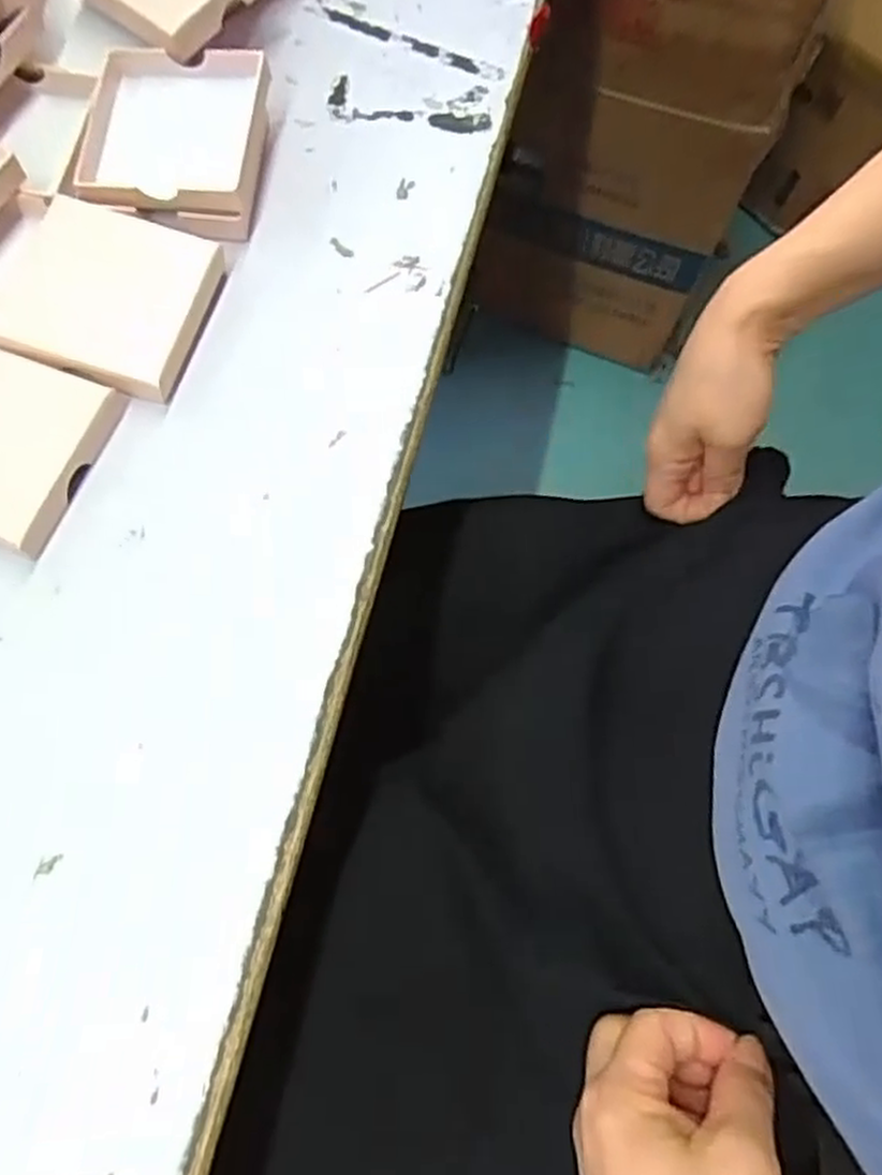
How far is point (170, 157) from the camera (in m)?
0.36
